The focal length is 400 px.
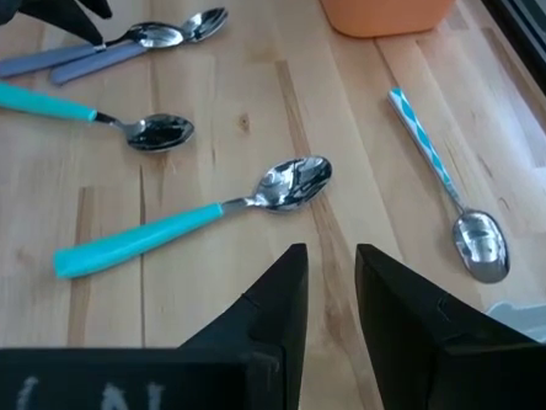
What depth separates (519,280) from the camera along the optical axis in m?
0.264

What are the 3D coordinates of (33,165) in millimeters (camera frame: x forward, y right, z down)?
(312, -180, -30)

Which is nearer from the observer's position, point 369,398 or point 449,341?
point 449,341

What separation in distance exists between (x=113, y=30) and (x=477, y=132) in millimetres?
347

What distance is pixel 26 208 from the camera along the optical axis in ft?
0.965

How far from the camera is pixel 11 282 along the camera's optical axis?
0.269m

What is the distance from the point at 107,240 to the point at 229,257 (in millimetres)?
80

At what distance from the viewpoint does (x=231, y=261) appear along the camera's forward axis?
27.4 centimetres

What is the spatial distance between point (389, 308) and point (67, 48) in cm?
38.6

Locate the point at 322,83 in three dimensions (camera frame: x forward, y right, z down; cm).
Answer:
(35.3, 4.5, -10.9)

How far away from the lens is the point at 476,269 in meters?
0.267

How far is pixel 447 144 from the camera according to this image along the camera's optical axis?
12.60 inches

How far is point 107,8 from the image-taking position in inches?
14.52

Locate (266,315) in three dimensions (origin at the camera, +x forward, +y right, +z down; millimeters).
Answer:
(67, -1, 18)

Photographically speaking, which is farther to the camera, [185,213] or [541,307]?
[185,213]

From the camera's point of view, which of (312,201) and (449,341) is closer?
(449,341)

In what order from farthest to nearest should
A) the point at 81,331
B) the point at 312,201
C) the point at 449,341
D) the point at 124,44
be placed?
the point at 124,44
the point at 312,201
the point at 81,331
the point at 449,341

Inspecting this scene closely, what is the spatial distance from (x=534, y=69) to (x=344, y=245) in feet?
0.863

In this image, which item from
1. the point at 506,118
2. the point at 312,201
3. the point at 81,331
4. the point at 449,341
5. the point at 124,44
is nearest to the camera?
the point at 449,341

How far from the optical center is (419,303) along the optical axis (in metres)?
0.071

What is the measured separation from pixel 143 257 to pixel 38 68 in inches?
8.21

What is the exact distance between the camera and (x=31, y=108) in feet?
1.069

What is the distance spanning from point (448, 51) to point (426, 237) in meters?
0.205
